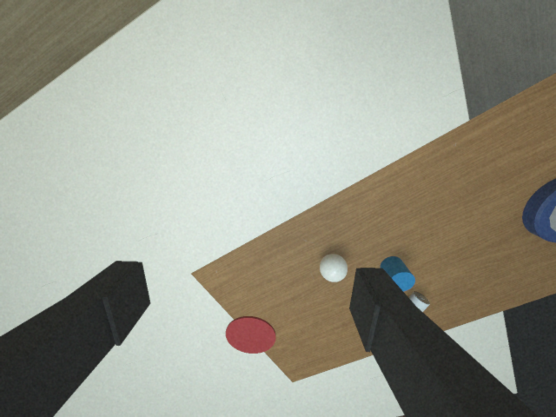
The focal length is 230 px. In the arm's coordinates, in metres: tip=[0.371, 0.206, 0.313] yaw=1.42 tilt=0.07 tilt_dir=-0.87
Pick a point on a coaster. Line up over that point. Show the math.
Coaster: pixel (250, 334)
Spot straight below the gripper: (277, 166)
Gap right in the image ≈ -0.039 m
Gap up in the image ≈ -0.313 m
Image right, in the arm's axes = (cos(yaw), sin(yaw)) = (cos(1.42), sin(1.42)) = (0.150, 0.989)
Image up, in the arm's axes = (-sin(yaw), cos(yaw)) = (-0.989, 0.150)
Move = gap right * image right + gap up * image up = -0.039 * (0.150, 0.989) + (-0.313) * (-0.989, 0.150) = (0.304, -0.086) m
Target = tip + move = (0.371, 0.206) + (0.304, -0.086) = (0.675, 0.120) m
Length of the move = sqrt(0.304^2 + (-0.086)^2) = 0.316 m
Lined up to begin with (within 0.02 m)? 0.316 >= 0.02, so no
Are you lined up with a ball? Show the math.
Ball: pixel (333, 268)
Spot straight below the gripper: (277, 166)
Gap right in the image ≈ 0.082 m
Gap up in the image ≈ -0.130 m
Image right, in the arm's axes = (cos(yaw), sin(yaw)) = (cos(1.42), sin(1.42)) = (0.150, 0.989)
Image up, in the arm's axes = (-sin(yaw), cos(yaw)) = (-0.989, 0.150)
Move = gap right * image right + gap up * image up = 0.082 * (0.150, 0.989) + (-0.130) * (-0.989, 0.150) = (0.141, 0.062) m
Target = tip + move = (0.371, 0.206) + (0.141, 0.062) = (0.512, 0.268) m
Length of the move = sqrt(0.141^2 + 0.062^2) = 0.154 m
Lined up (within 0.02 m)? 0.154 >= 0.02, so no
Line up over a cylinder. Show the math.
Cylinder: pixel (398, 272)
Spot straight below the gripper: (277, 166)
Gap right in the image ≈ 0.172 m
Gap up in the image ≈ -0.132 m
Image right, in the arm's axes = (cos(yaw), sin(yaw)) = (cos(1.42), sin(1.42)) = (0.150, 0.989)
Image up, in the arm's axes = (-sin(yaw), cos(yaw)) = (-0.989, 0.150)
Move = gap right * image right + gap up * image up = 0.172 * (0.150, 0.989) + (-0.132) * (-0.989, 0.150) = (0.156, 0.150) m
Target = tip + move = (0.371, 0.206) + (0.156, 0.150) = (0.527, 0.356) m
Length of the move = sqrt(0.156^2 + 0.150^2) = 0.216 m
Lined up to begin with (within 0.02 m)? 0.216 >= 0.02, so no
